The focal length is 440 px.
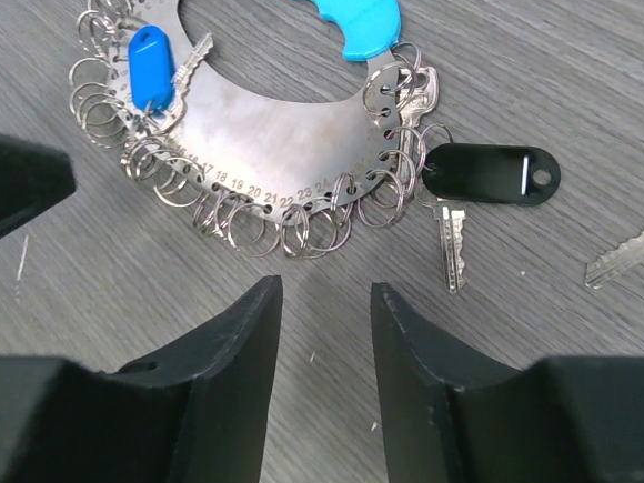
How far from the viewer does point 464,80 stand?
17.0 centimetres

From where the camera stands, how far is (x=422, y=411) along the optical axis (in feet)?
0.23

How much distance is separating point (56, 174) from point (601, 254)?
0.567ft

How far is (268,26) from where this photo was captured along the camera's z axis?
0.20 metres

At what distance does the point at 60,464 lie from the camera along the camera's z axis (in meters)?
0.04

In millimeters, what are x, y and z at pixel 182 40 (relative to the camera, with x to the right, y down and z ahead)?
(-69, -99, 214)

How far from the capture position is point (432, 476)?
6.8 centimetres

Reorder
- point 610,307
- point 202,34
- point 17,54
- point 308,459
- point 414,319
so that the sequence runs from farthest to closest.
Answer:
point 17,54, point 202,34, point 308,459, point 610,307, point 414,319

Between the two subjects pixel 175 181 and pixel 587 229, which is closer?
pixel 587 229

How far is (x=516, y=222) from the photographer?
0.15m

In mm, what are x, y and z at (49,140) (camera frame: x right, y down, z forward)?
(-148, -55, 237)

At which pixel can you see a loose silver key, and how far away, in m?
[641, 243], 0.141 m

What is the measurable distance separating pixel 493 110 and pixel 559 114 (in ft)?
0.08

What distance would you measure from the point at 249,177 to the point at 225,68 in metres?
0.06

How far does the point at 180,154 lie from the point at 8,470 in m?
0.19

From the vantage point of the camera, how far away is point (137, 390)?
44 millimetres

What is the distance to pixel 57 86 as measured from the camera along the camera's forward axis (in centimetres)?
24.2

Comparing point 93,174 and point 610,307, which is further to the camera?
point 93,174

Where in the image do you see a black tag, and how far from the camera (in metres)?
[491, 175], 0.157 metres
